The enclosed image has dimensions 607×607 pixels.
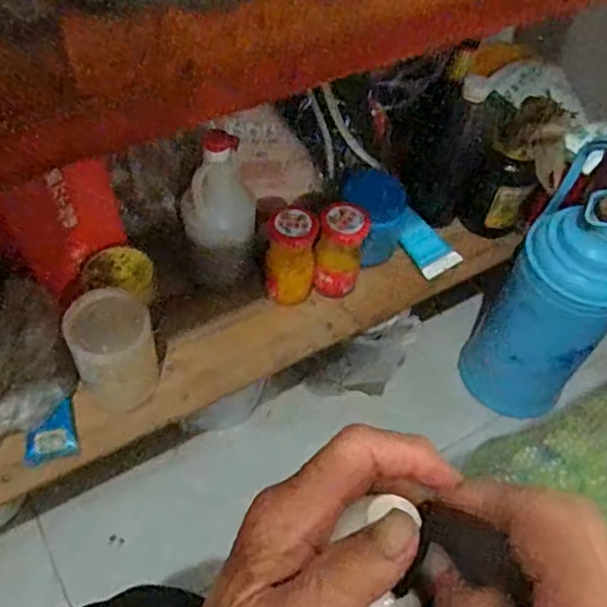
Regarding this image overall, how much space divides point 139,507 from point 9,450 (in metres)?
0.28

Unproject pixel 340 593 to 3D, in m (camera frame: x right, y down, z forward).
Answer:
(0.013, 0.104, 0.234)

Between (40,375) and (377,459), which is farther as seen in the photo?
(40,375)

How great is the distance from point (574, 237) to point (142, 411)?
0.55 m

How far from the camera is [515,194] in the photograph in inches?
34.07

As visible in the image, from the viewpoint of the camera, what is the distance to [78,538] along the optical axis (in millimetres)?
887

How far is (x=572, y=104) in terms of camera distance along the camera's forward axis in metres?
0.89

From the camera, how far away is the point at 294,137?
90.0cm

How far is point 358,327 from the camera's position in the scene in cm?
84.4

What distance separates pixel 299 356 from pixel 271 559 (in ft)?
1.83

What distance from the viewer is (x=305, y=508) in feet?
0.86

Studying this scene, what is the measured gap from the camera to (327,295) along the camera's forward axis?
844mm

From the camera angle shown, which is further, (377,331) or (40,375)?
(377,331)

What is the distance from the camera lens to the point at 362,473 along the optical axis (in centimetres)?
27.1

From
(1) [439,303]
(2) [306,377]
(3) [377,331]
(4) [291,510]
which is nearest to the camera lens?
(4) [291,510]

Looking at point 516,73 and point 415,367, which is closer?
point 516,73

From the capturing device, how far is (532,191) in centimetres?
86.6

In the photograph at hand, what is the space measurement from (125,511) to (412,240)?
54.7cm

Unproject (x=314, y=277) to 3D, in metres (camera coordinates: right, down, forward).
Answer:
(0.014, -0.033, 0.817)

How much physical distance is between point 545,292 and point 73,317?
0.57 meters

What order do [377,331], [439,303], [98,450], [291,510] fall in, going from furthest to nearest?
1. [439,303]
2. [377,331]
3. [98,450]
4. [291,510]

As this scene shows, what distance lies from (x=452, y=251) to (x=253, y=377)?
1.064 ft

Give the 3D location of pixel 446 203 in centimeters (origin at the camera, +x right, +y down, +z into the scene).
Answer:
(19.6, -13.8, 90.0)
